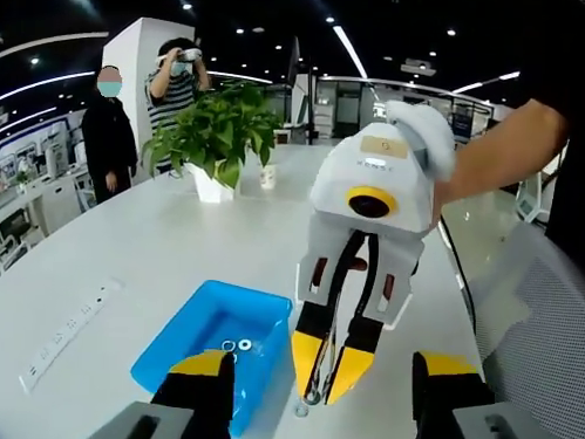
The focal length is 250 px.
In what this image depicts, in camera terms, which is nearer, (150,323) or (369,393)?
(369,393)

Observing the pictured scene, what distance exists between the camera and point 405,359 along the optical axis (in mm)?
233

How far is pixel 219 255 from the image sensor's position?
454 millimetres

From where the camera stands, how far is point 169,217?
2.069 ft

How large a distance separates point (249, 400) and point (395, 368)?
0.542ft

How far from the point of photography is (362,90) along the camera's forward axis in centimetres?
528.0

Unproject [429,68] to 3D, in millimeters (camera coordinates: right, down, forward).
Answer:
(2895, -3503, 4160)

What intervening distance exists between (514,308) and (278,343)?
12.50 inches

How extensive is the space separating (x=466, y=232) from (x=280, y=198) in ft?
7.493

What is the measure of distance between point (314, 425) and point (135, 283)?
370 mm

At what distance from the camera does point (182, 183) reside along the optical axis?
94.3 cm

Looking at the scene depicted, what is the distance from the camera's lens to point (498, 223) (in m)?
2.320

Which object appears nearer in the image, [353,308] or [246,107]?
[353,308]

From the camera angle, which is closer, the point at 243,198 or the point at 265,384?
the point at 265,384

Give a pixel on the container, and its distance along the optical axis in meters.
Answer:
[205,334], 0.278 meters

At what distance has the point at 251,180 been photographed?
35.95 inches

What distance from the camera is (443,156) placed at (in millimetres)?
115

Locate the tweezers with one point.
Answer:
(322, 365)

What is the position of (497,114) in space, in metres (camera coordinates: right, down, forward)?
(4.824, -2.776, 4.073)
